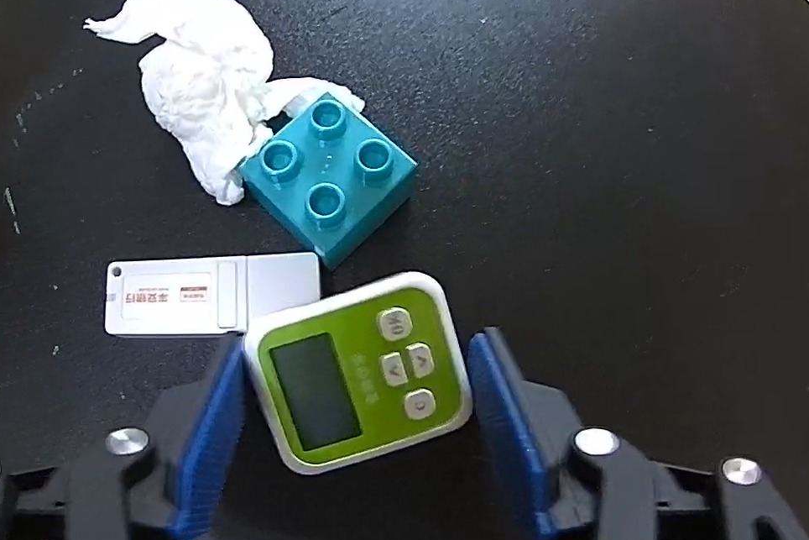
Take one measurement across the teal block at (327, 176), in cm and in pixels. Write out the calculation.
Actual size ≈ 3.3 cm
Endpoints: (284, 226), (373, 125)
Size in the image = √((373 − 284)² + (226 − 125)²) = 135 px
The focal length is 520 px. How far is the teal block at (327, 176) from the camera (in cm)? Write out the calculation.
Depth = focal length × actual size / size in the image = 520 × 3.3 / 135 = 12.7 cm
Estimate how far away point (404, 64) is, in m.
0.155
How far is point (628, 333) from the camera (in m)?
0.125
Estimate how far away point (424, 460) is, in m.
0.116
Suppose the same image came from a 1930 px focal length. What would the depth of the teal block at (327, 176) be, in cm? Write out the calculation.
Depth = focal length × actual size / size in the image = 1930 × 3.3 / 135 = 47.2 cm
